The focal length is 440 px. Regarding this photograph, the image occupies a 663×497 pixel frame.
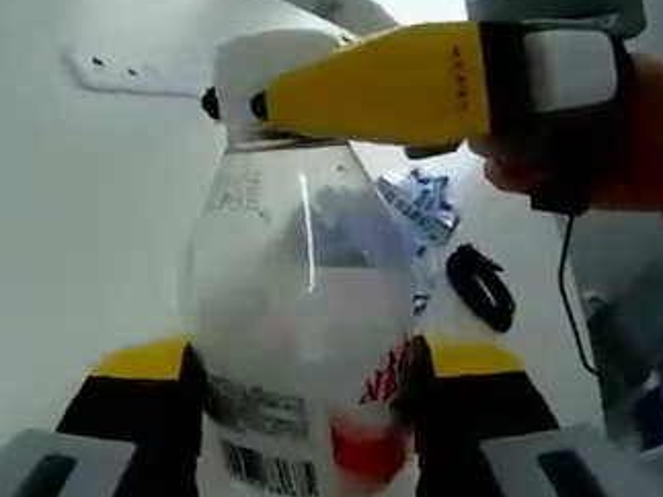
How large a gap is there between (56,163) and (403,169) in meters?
0.494

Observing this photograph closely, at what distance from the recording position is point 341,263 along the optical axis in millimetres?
87

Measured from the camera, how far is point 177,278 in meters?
0.214

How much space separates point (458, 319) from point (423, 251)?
0.256 ft

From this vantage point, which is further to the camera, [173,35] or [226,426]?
[173,35]

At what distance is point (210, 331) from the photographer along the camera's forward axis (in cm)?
9.5

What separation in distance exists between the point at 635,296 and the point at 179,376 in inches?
101.37

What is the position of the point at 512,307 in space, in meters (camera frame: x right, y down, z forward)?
(0.204, 0.075, 0.462)

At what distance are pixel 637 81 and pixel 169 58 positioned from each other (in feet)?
1.330

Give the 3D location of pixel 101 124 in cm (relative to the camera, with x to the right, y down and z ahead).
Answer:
(-15.4, -7.6, 25.0)

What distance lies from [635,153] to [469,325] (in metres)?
0.262

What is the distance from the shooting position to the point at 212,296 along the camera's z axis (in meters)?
0.093

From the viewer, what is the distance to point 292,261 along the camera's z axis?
86 mm

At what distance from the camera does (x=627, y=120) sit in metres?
0.149

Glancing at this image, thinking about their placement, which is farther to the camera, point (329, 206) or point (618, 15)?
point (618, 15)

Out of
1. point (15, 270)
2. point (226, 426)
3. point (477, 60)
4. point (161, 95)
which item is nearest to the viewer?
point (477, 60)

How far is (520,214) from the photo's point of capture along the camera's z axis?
1016 mm

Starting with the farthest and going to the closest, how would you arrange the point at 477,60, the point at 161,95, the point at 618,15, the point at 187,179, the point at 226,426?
1. the point at 161,95
2. the point at 187,179
3. the point at 618,15
4. the point at 226,426
5. the point at 477,60

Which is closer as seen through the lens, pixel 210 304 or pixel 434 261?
pixel 210 304

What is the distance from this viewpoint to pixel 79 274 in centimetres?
17.3

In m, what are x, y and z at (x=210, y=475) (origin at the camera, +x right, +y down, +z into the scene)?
(-0.046, 0.095, 0.154)

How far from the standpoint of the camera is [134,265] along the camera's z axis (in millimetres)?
200

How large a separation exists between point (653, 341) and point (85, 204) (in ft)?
8.952
